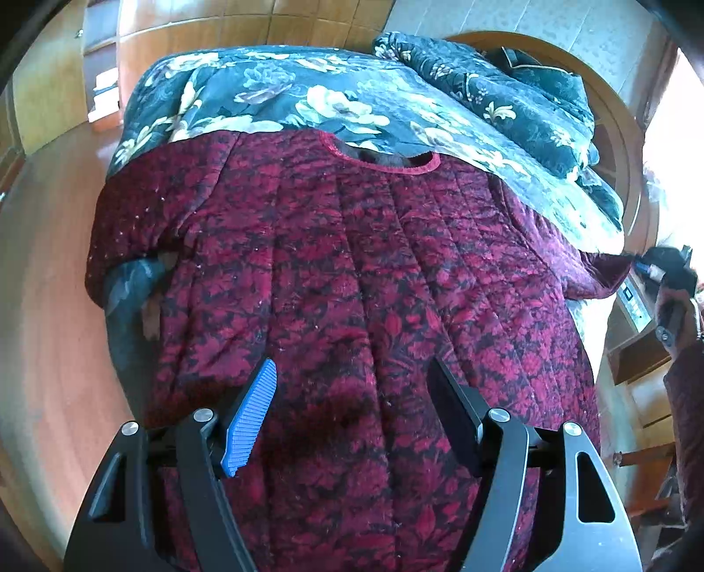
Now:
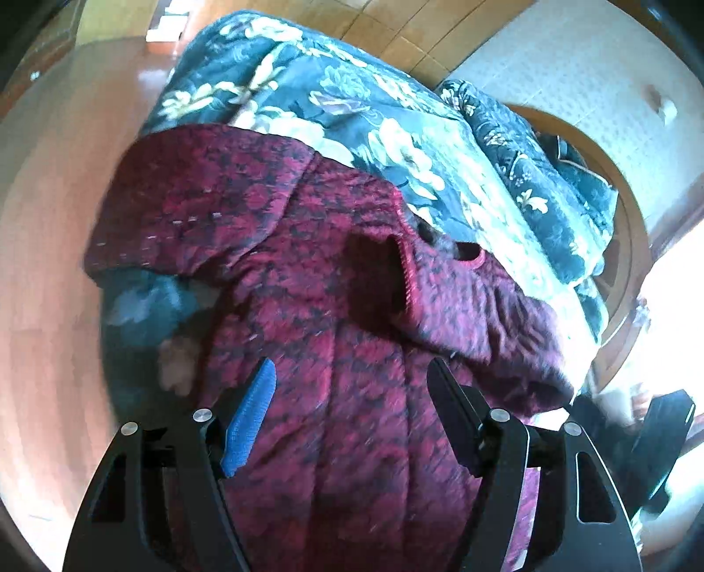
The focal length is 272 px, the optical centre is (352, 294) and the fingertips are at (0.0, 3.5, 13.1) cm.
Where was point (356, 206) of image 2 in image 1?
[285, 155]
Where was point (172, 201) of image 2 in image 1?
[131, 206]
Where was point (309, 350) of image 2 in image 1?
[247, 261]
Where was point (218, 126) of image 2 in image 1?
[157, 147]
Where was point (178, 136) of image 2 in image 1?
[129, 167]
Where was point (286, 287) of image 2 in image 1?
[224, 225]
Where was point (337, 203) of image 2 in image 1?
[265, 159]
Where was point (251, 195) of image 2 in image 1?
[188, 178]
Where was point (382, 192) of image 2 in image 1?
[309, 138]
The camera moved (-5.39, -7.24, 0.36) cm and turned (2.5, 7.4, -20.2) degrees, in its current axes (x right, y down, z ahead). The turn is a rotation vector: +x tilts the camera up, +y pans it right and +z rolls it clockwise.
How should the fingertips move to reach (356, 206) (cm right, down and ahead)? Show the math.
Same point in image 1: (285, 155)
Lens distortion: too large to triangulate
Estimated depth ~ 24.3 cm
Right of the camera ~ 0.4 cm
Down from the camera ~ -8.1 cm
From the fingertips = (right, down, depth) - fingertips = (0.4, -8.1, 24.3) - (0.0, 3.5, 13.1) = (0.4, -11.6, 11.2) cm
Is that point where the fingertips would close? no
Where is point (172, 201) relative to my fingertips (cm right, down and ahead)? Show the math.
Same point in image 1: (131, 206)
Lens distortion: too large to triangulate
Estimated depth ~ 14.8 cm
Right of the camera ~ -12.3 cm
Down from the camera ~ -6.3 cm
From the fingertips = (right, down, depth) - fingertips = (-12.3, -6.3, 14.8) - (0.0, 3.5, 13.1) = (-12.3, -9.8, 1.7) cm
Is that point where the fingertips would close? no
